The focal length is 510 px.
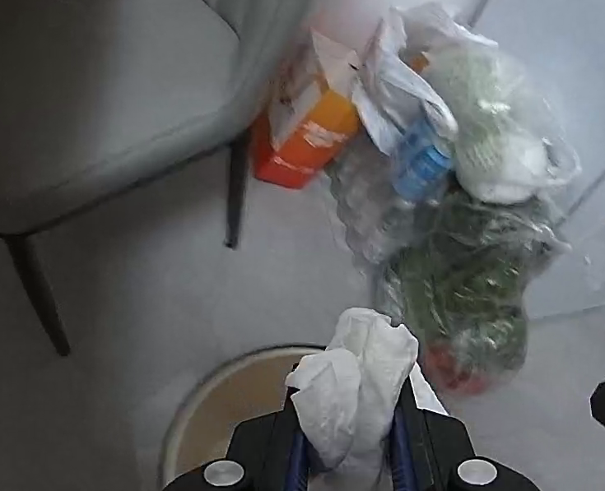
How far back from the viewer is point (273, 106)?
1045 mm

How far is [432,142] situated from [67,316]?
686 millimetres

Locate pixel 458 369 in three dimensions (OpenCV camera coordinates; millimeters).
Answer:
(265, 214, 823)

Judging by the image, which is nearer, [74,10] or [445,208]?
[74,10]

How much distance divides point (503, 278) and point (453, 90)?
310 mm

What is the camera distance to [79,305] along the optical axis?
83.4cm

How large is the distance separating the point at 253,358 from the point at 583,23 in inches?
28.81

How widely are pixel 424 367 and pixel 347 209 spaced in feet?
1.203

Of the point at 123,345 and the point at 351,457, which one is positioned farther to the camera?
the point at 123,345

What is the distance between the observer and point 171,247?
3.090ft

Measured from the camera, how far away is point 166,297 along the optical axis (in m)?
0.890

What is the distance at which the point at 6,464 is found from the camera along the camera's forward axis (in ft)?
2.176

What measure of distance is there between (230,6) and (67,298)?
0.562m

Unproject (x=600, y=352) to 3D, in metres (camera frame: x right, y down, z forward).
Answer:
(0.718, 0.261, 1.056)

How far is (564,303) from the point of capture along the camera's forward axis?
1005mm

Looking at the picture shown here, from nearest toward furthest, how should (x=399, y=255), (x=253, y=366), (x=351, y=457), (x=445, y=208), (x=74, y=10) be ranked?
1. (x=351, y=457)
2. (x=253, y=366)
3. (x=74, y=10)
4. (x=445, y=208)
5. (x=399, y=255)

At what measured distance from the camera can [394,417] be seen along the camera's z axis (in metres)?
0.098

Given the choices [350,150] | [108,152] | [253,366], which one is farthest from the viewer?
[350,150]

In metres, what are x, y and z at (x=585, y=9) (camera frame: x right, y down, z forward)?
(0.456, -0.393, 0.671)

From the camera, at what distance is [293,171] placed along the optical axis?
1.046 meters

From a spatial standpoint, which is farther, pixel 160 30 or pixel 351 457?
pixel 160 30

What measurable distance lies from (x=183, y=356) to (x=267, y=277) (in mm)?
228

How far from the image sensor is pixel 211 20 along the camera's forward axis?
65.1 cm
